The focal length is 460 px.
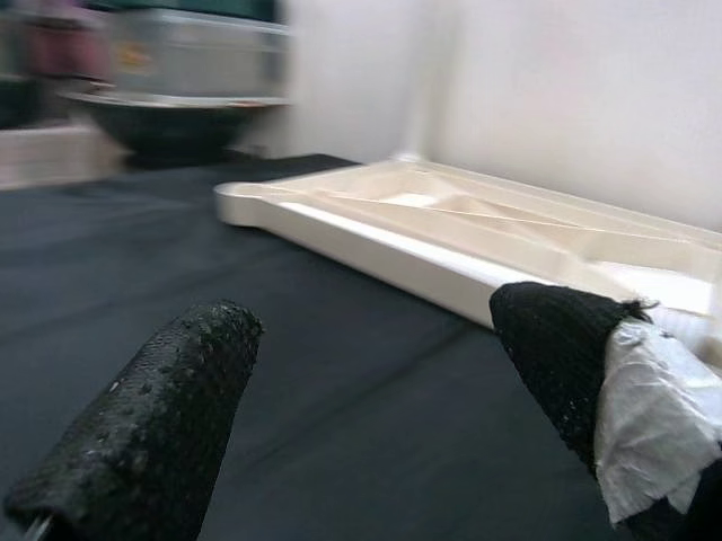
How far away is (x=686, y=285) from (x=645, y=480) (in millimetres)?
420

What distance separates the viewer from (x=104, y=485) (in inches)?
2.16

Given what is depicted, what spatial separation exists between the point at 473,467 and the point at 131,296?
0.854ft

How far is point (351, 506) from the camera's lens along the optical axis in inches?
7.60

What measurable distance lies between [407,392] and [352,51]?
0.717m

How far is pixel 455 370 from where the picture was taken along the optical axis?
28.8cm

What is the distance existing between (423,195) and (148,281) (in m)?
0.372

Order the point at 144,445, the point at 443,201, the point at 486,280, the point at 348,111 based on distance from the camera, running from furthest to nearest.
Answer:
1. the point at 348,111
2. the point at 443,201
3. the point at 486,280
4. the point at 144,445

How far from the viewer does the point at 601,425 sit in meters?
0.071

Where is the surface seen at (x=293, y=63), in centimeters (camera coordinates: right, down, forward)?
(-14.6, -40.5, 91.0)

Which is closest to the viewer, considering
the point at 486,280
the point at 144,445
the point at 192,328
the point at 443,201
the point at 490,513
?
the point at 144,445

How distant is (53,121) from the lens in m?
1.000

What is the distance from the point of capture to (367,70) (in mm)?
805

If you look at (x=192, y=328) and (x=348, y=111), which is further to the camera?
(x=348, y=111)

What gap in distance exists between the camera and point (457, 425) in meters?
0.246

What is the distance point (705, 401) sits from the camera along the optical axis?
58 millimetres

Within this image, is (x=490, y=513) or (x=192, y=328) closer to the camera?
(x=192, y=328)

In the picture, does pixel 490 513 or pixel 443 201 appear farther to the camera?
pixel 443 201

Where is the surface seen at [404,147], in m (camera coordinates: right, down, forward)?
(0.063, -0.202, 0.771)

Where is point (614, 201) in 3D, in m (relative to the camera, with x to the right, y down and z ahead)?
(0.325, -0.087, 0.602)

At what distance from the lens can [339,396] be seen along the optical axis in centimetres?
25.8

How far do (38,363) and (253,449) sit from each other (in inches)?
5.60

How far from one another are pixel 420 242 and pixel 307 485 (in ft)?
0.762
